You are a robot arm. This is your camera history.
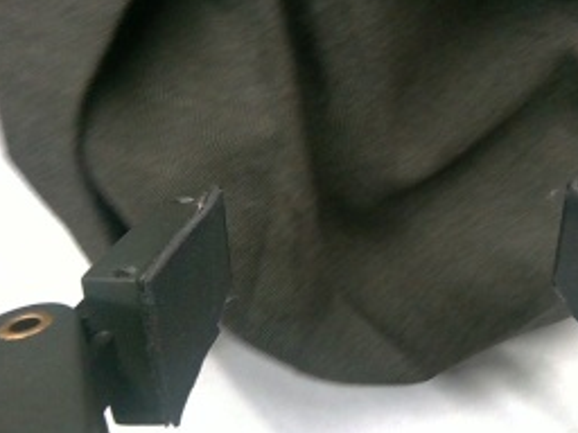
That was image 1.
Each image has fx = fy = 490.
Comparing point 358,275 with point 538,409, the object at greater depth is point 358,275.
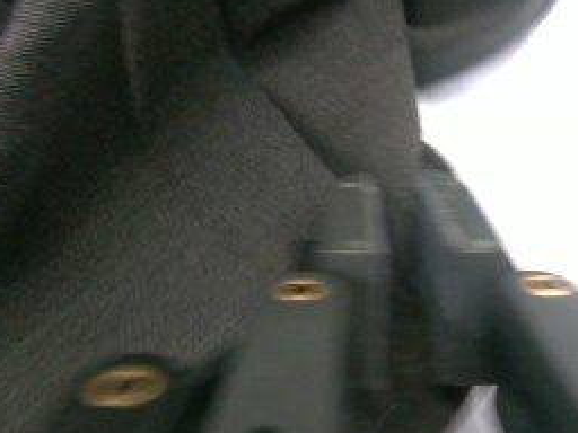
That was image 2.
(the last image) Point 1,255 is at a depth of 14.1 cm.
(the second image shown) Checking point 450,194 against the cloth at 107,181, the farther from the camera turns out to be the cloth at 107,181.
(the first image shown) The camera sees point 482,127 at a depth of 16.5 cm.
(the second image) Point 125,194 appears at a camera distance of 15.1 cm.
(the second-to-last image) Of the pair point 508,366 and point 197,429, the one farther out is point 197,429.
